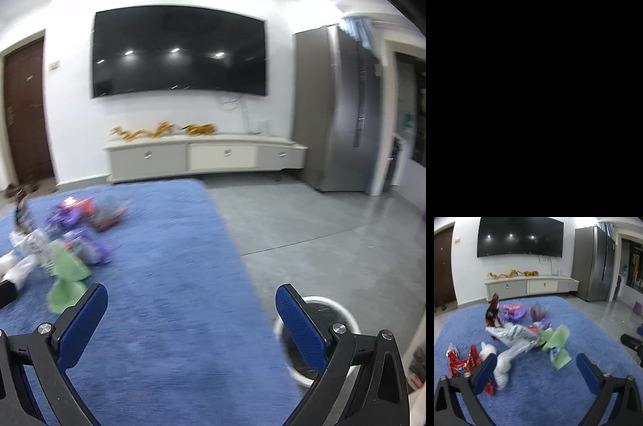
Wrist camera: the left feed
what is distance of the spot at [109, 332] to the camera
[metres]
0.154 metres
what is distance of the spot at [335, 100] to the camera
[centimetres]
130.3 centimetres
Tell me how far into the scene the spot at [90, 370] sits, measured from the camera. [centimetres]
11.1 centimetres
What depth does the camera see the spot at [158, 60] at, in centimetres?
123.5 centimetres
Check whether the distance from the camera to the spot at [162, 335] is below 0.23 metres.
yes
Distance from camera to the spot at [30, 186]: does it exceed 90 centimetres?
yes
